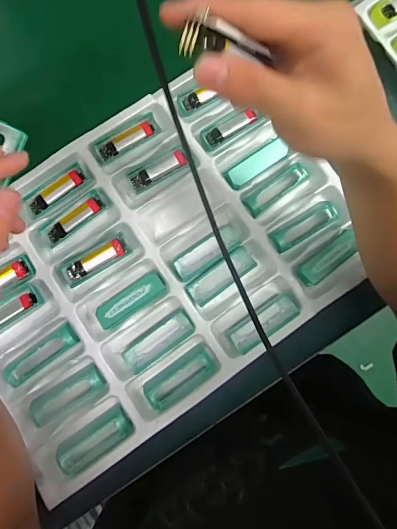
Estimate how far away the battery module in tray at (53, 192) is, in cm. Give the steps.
Edges: (30, 209), (81, 172)
Actual size ≈ 7.4 cm
Apparent size = sqrt((81 - 30)^2 + (209 - 172)^2) = 63 px
Focal length ≈ 360 px
Depth = focal length * actual size / apparent size = 360 * 7.4 / 63 = 42.3 cm
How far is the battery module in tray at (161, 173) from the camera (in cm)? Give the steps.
Edges: (131, 185), (184, 155)
Actual size ≈ 7.3 cm
Apparent size = sqrt((184 - 131)^2 + (185 - 155)^2) = 61 px
Depth = focal length * actual size / apparent size = 360 * 7.3 / 61 = 43.1 cm
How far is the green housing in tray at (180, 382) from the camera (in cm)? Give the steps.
Edges: (149, 403), (213, 357)
Actual size ≈ 8.6 cm
Apparent size = sqrt((213 - 149)^2 + (403 - 357)^2) = 79 px
Depth = focal length * actual size / apparent size = 360 * 8.6 / 79 = 39.2 cm
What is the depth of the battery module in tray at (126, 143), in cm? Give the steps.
Edges: (99, 156), (152, 125)
Actual size ≈ 7.4 cm
Apparent size = sqrt((152 - 99)^2 + (156 - 125)^2) = 61 px
Depth = focal length * actual size / apparent size = 360 * 7.4 / 61 = 43.7 cm
